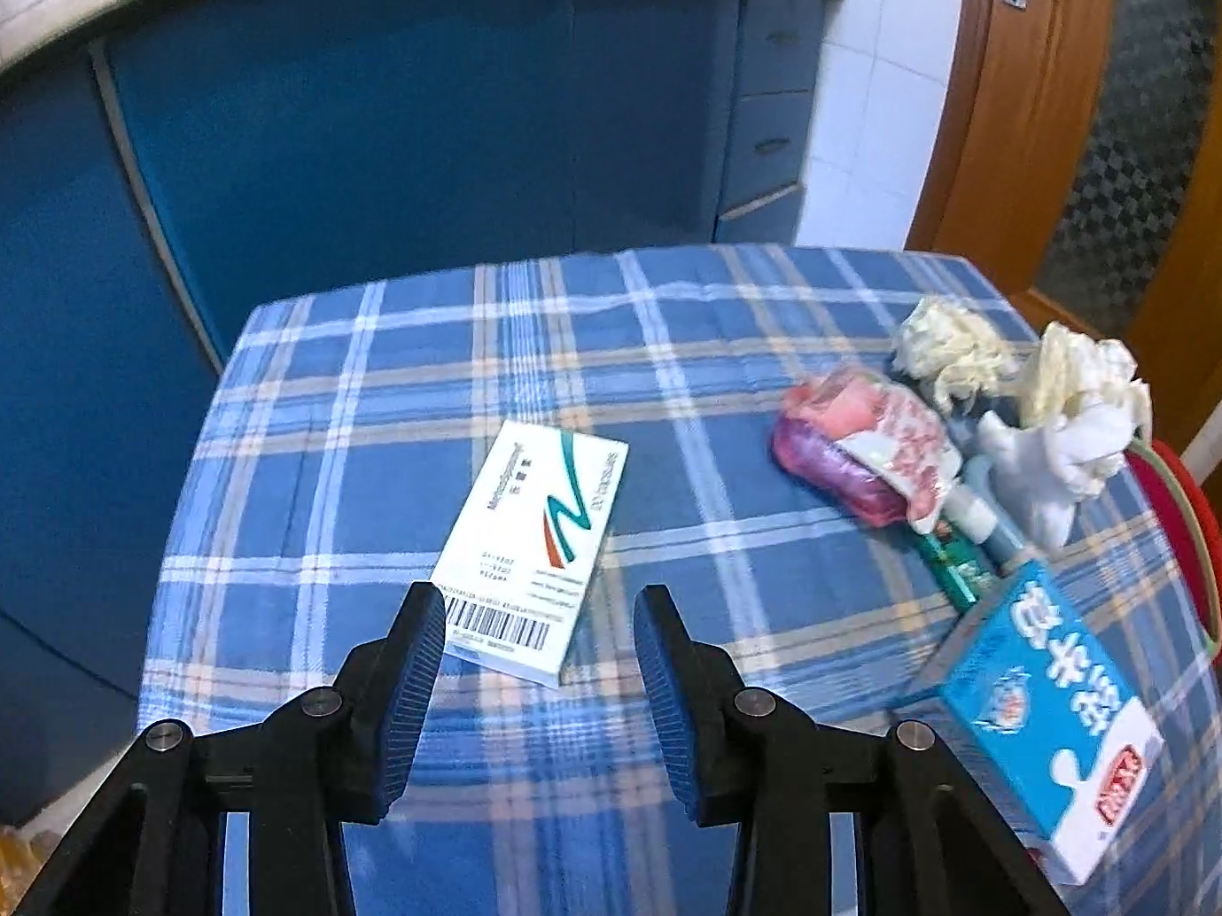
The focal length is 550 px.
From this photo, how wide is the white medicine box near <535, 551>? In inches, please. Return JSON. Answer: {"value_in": 1.9}
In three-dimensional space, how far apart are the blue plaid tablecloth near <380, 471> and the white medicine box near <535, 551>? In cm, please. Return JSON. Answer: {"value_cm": 8.3}
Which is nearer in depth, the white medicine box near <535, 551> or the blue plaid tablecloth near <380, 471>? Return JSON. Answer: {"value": "white medicine box"}
